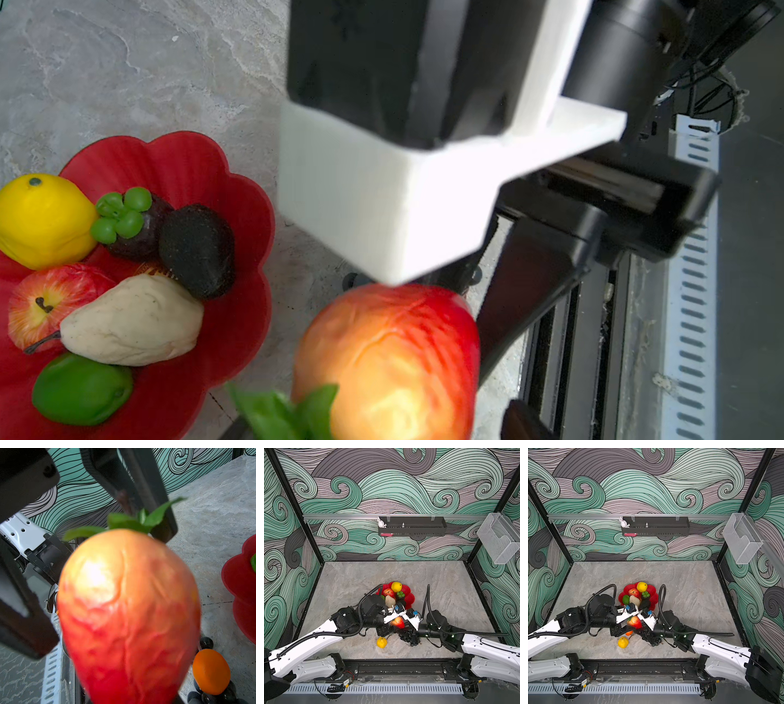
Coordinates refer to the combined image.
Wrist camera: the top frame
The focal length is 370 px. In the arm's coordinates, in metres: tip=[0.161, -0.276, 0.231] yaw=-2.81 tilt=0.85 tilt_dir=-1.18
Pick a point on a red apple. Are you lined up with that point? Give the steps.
Red apple: pixel (44, 298)
Where the gripper would land if it went straight down: (381, 417)
Gap right in the image ≈ -0.265 m
Gap up in the image ≈ 0.059 m
Image right, in the arm's axes = (cos(yaw), sin(yaw)) = (cos(-2.81), sin(-2.81)) = (-0.946, -0.326)
Image up, in the arm's axes = (-sin(yaw), cos(yaw)) = (0.326, -0.946)
Move = gap right × image right + gap up × image up = -0.265 × (-0.946, -0.326) + 0.059 × (0.326, -0.946) = (0.270, 0.031) m
Goal = tip + move = (0.161, -0.276) + (0.270, 0.031) = (0.431, -0.245) m
Distance to move = √(0.270² + 0.031²) = 0.272 m
Lined up (within 0.02 m)? 0.272 ≥ 0.02, so no
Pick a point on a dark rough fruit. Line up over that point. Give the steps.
Dark rough fruit: pixel (198, 249)
Where the gripper would land if it went straight down: (381, 417)
Gap right in the image ≈ -0.159 m
Gap up in the image ≈ 0.095 m
Image right, in the arm's axes = (cos(yaw), sin(yaw)) = (cos(-2.81), sin(-2.81)) = (-0.946, -0.326)
Image up, in the arm's axes = (-sin(yaw), cos(yaw)) = (0.326, -0.946)
Move = gap right × image right + gap up × image up = -0.159 × (-0.946, -0.326) + 0.095 × (0.326, -0.946) = (0.181, -0.038) m
Goal = tip + move = (0.161, -0.276) + (0.181, -0.038) = (0.342, -0.314) m
Distance to move = √(0.181² + (-0.038)²) = 0.185 m
Lined up to begin with (within 0.02 m)? 0.185 ≥ 0.02, so no
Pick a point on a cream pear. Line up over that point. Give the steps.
Cream pear: pixel (136, 321)
Where the gripper would land if it went straight down: (381, 417)
Gap right in the image ≈ -0.190 m
Gap up in the image ≈ 0.042 m
Image right, in the arm's axes = (cos(yaw), sin(yaw)) = (cos(-2.81), sin(-2.81)) = (-0.946, -0.326)
Image up, in the arm's axes = (-sin(yaw), cos(yaw)) = (0.326, -0.946)
Move = gap right × image right + gap up × image up = -0.190 × (-0.946, -0.326) + 0.042 × (0.326, -0.946) = (0.193, 0.022) m
Goal = tip + move = (0.161, -0.276) + (0.193, 0.022) = (0.354, -0.254) m
Distance to move = √(0.193² + 0.022²) = 0.194 m
Lined up to begin with (within 0.02 m)? 0.194 ≥ 0.02, so no
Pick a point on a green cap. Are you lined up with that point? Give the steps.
Green cap: pixel (131, 227)
Where the gripper would land if it went straight down: (381, 417)
Gap right in the image ≈ -0.216 m
Gap up in the image ≈ 0.112 m
Image right, in the arm's axes = (cos(yaw), sin(yaw)) = (cos(-2.81), sin(-2.81)) = (-0.946, -0.326)
Image up, in the arm's axes = (-sin(yaw), cos(yaw)) = (0.326, -0.946)
Move = gap right × image right + gap up × image up = -0.216 × (-0.946, -0.326) + 0.112 × (0.326, -0.946) = (0.241, -0.036) m
Goal = tip + move = (0.161, -0.276) + (0.241, -0.036) = (0.402, -0.312) m
Distance to move = √(0.241² + (-0.036)²) = 0.244 m
Lined up (within 0.02 m)? 0.244 ≥ 0.02, so no
